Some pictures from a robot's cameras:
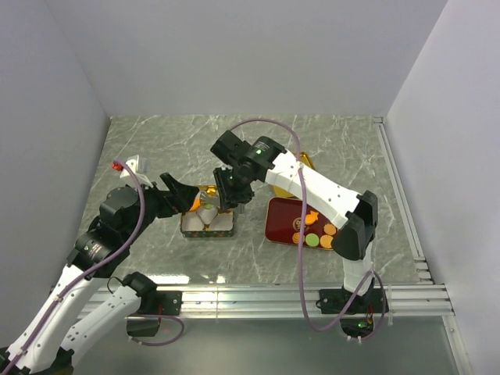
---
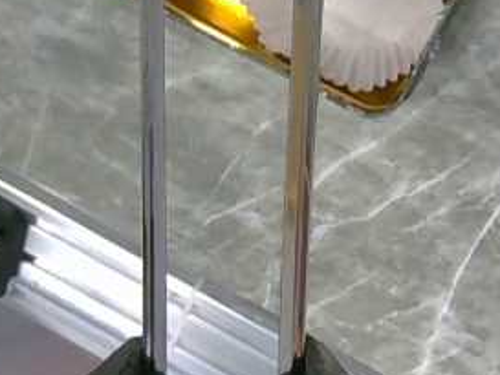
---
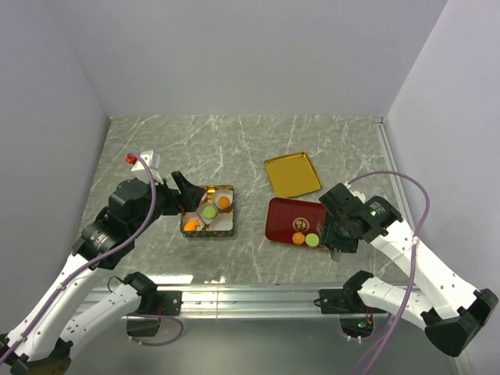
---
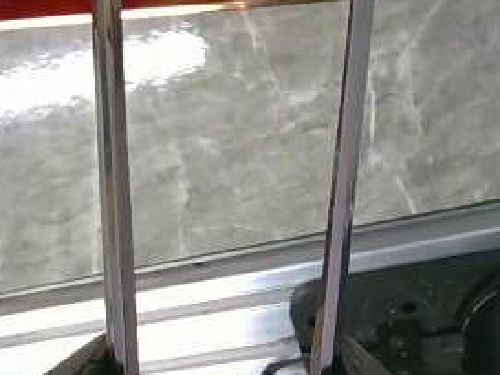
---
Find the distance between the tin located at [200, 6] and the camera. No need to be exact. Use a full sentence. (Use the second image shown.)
By my estimate, the tin located at [200, 6] is 283 millimetres from the camera.
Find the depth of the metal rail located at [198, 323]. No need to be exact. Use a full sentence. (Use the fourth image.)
The metal rail located at [198, 323] appears at a camera distance of 322 millimetres.
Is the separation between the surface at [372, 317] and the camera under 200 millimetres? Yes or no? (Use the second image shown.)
No
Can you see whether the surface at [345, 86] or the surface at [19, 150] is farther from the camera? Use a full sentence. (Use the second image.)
Between the surface at [345, 86] and the surface at [19, 150], the more distant from the lens is the surface at [19, 150].
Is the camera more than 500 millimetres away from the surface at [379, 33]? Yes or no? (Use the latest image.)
No
